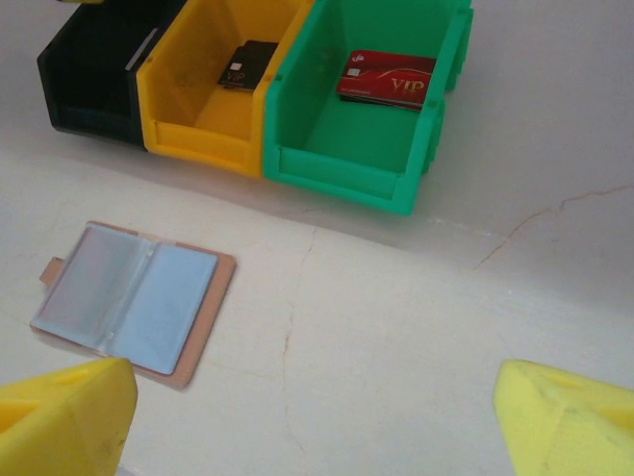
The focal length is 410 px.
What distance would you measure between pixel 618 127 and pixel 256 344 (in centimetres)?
32.5

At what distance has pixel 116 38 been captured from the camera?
16.41 inches

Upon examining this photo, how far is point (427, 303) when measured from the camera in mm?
290

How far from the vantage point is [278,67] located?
11.94 inches

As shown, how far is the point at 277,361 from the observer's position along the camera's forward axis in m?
0.292

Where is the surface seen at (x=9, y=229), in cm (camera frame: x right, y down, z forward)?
(-30.1, -0.8, 39.1)

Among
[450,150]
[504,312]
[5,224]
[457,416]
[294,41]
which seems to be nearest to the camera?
[457,416]

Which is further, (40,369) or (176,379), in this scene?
(40,369)

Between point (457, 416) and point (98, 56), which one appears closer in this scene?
point (457, 416)

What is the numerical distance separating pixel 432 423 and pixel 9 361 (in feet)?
1.099

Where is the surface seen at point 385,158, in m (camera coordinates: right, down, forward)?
(0.057, -0.066, 0.342)

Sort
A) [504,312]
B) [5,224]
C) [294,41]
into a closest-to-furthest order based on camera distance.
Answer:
[504,312], [294,41], [5,224]

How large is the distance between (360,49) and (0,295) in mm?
399

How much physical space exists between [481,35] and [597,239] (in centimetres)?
21.8

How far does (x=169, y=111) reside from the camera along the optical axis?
0.362 metres

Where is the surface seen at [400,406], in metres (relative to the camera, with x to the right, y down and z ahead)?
(0.054, 0.109, 0.266)

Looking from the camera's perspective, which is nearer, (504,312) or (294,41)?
(504,312)

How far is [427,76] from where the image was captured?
13.95 inches

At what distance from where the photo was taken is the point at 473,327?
0.278m

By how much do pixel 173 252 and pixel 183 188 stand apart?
0.223 feet

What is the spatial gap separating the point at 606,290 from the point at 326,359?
0.193 m

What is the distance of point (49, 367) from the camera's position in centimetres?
32.3

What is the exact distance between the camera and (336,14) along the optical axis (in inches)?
13.61
